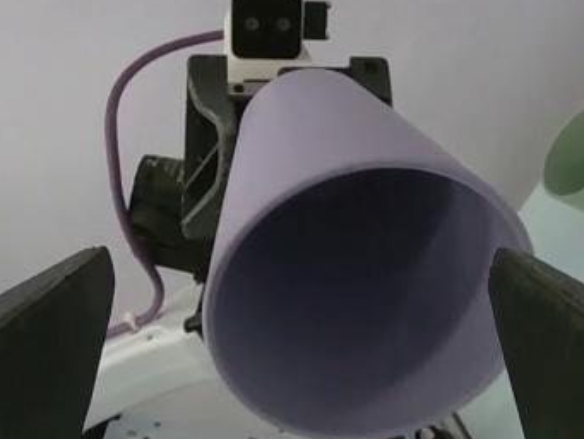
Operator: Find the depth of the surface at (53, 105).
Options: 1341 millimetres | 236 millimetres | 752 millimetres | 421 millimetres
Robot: 752 millimetres
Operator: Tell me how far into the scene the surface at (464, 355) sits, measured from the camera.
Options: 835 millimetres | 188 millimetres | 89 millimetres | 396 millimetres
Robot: 188 millimetres
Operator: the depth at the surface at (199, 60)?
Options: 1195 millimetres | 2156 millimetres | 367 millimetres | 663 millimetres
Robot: 367 millimetres
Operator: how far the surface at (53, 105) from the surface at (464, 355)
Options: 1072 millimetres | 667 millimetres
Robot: 667 millimetres
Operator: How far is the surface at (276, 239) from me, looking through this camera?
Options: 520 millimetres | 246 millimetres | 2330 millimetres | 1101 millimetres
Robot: 246 millimetres
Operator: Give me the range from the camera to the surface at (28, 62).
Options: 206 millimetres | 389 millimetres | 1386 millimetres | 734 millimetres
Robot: 734 millimetres
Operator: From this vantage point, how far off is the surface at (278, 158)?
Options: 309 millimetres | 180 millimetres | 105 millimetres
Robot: 180 millimetres
